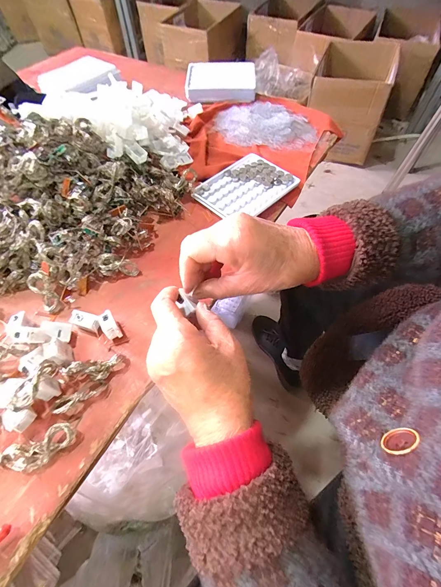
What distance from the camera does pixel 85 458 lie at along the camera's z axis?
0.24 meters

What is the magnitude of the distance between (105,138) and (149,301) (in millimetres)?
238

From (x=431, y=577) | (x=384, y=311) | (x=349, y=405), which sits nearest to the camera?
(x=431, y=577)

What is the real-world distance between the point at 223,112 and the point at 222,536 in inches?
23.64

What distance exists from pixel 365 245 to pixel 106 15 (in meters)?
2.42

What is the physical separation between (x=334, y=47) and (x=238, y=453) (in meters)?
1.77

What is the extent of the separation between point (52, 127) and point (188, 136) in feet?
0.71

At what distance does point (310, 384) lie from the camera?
404mm

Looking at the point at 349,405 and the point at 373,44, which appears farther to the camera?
the point at 373,44

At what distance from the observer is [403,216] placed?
0.27m

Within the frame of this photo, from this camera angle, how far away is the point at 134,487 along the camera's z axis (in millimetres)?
531

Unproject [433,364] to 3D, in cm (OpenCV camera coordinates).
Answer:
(14.1, 4.7, 19.1)

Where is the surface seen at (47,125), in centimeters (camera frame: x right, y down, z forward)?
(-20.0, -19.5, 33.3)

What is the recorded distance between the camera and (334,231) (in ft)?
0.84

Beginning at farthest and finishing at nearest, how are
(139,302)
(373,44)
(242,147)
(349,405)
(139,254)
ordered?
(373,44)
(242,147)
(139,254)
(139,302)
(349,405)

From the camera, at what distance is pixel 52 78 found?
0.56 meters

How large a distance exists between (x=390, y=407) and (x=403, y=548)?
3.32 inches

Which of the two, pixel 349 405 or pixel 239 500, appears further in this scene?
pixel 349 405

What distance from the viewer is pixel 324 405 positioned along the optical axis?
37.1 centimetres

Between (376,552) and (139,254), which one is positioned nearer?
(376,552)

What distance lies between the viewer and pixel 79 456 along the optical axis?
244 millimetres

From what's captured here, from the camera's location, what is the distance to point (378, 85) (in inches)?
39.29

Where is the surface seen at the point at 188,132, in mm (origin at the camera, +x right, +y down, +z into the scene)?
(-55, -273, 486)
